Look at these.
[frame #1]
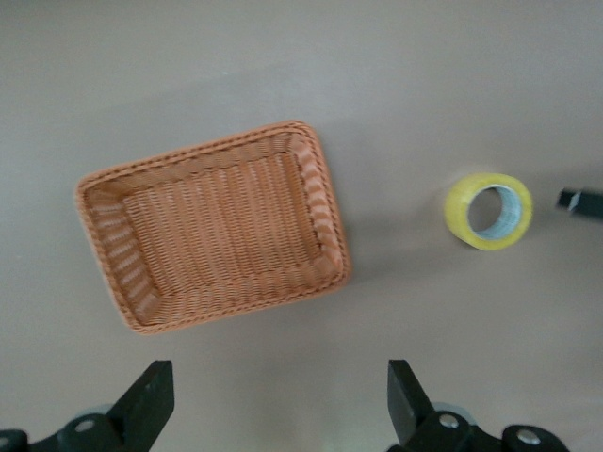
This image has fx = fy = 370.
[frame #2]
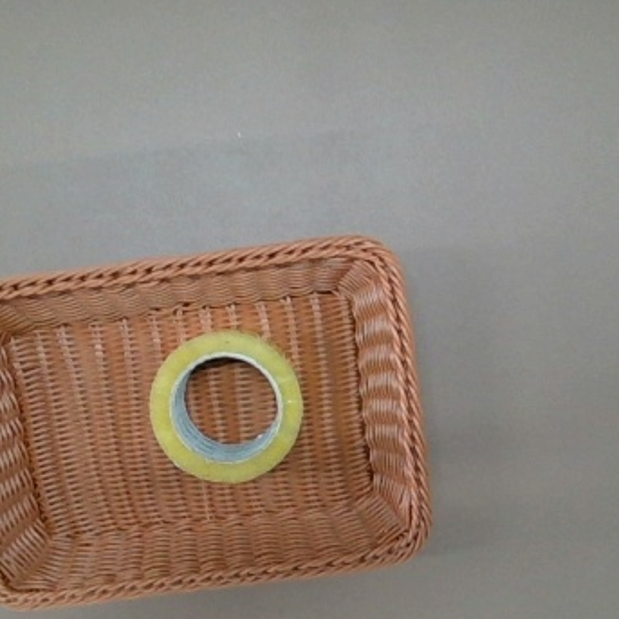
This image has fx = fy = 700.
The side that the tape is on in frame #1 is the right.
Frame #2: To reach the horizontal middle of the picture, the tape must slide right.
